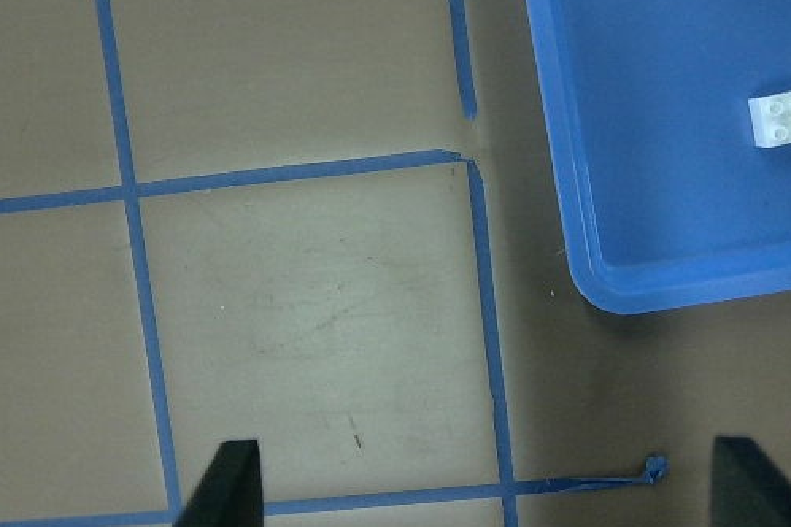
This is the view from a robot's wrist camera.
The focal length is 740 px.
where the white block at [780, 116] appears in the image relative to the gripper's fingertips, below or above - Above.
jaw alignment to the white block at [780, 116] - 20.6 cm to the right and 6.4 cm up.
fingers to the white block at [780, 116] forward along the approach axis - 31.8 cm.
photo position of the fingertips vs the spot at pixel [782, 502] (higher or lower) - Higher.
